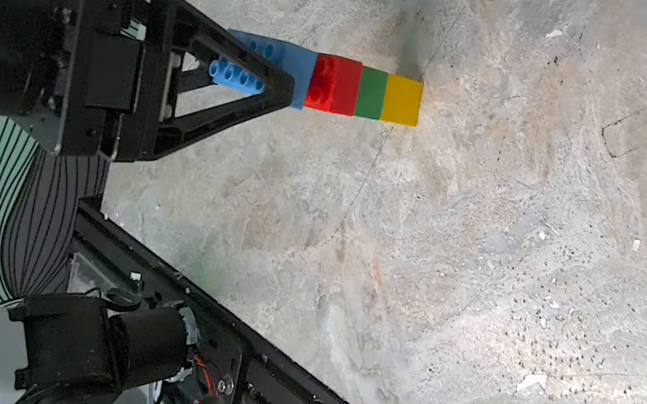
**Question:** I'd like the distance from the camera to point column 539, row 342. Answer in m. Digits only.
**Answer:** 0.307

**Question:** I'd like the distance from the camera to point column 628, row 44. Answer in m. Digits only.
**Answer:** 0.260

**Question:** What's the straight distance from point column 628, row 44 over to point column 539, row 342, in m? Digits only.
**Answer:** 0.178

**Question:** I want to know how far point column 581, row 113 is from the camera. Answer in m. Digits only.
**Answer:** 0.283

